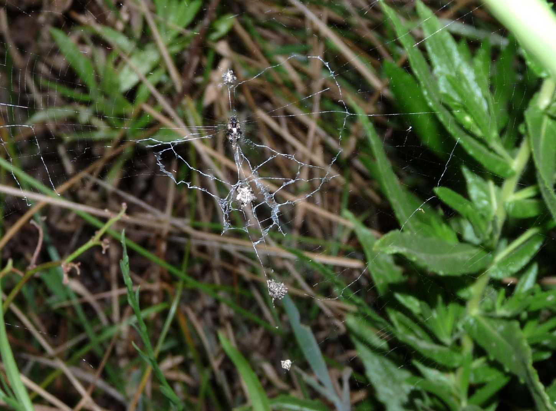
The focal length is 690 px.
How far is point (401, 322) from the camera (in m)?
0.247
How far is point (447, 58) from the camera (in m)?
0.230
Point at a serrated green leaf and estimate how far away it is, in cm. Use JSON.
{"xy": [395, 184], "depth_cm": 24.7}
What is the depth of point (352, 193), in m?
0.368
